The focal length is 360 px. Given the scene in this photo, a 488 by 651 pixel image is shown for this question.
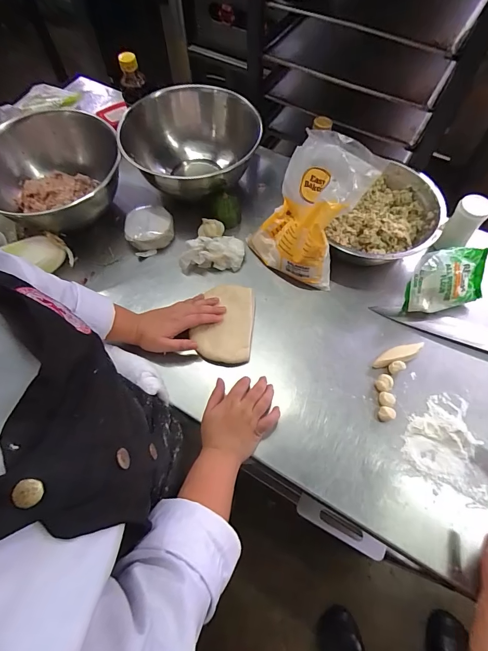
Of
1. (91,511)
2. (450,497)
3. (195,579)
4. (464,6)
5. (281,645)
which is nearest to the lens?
(91,511)

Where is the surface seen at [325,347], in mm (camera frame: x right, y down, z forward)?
(139, 37, 606)

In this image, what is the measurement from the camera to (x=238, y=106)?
73.8 cm

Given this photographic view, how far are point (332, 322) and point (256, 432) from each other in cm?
23.9

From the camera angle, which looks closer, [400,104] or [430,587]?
[400,104]

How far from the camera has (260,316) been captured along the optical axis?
0.635 m

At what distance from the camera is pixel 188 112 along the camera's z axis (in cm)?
75.0

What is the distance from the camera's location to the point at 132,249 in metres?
0.699

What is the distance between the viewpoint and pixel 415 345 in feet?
1.932

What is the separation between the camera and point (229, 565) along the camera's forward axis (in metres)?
0.388

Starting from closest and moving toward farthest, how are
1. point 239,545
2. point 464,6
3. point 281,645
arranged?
point 239,545 < point 464,6 < point 281,645

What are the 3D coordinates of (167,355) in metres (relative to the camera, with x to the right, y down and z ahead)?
(-0.128, 0.050, 0.600)

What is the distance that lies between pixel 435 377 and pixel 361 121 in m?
0.506

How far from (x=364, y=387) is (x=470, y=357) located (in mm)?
189

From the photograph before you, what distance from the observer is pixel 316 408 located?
0.561 metres

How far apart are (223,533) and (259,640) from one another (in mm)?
918

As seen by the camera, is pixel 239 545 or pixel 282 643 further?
pixel 282 643

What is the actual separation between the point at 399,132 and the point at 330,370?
0.497 m

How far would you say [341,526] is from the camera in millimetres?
774

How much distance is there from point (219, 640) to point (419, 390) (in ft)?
3.237

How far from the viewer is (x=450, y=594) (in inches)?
42.47

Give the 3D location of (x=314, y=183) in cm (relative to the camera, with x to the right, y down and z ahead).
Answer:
(11.5, -23.1, 58.0)

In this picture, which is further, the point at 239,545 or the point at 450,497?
the point at 450,497
